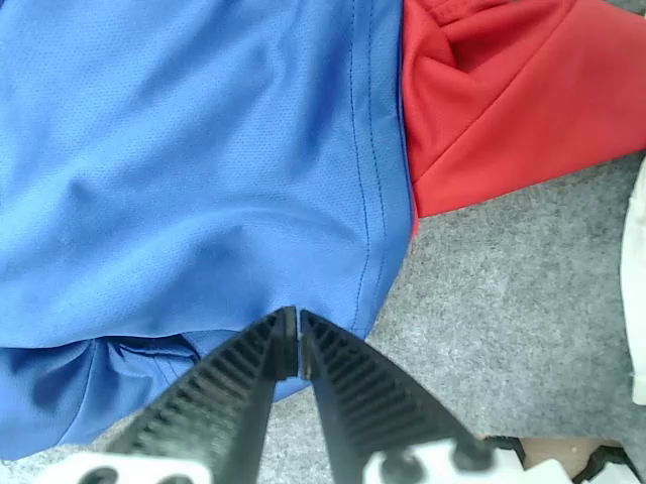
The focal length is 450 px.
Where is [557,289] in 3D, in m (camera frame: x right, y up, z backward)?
(0.107, -0.021, -0.207)

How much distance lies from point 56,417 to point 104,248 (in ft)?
0.253

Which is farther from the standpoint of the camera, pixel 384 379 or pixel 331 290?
pixel 331 290

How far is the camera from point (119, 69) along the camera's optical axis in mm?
166

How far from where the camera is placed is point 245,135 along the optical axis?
17.7 centimetres

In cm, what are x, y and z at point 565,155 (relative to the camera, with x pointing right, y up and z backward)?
(9.2, 3.3, -17.2)

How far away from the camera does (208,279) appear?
184 millimetres

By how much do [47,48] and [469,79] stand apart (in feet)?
0.493

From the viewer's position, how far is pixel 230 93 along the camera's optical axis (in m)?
0.171

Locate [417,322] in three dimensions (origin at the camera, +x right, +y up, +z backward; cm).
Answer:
(4.5, -3.7, -21.5)

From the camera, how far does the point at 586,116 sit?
16.6 cm

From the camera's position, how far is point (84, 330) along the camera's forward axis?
0.537 feet

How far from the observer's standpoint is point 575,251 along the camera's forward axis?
0.662 feet

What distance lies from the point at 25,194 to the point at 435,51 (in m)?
0.159

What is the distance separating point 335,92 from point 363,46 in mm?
19

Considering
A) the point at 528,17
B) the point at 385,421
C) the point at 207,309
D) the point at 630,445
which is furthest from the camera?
the point at 630,445

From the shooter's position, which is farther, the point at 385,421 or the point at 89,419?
the point at 89,419

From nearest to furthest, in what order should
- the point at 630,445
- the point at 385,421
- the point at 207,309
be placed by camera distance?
the point at 385,421 < the point at 207,309 < the point at 630,445

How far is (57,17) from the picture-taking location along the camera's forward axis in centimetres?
15.9

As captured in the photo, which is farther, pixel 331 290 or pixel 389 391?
pixel 331 290

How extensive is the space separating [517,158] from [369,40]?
0.070m

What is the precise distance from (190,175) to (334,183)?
0.188 ft

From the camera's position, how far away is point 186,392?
95mm
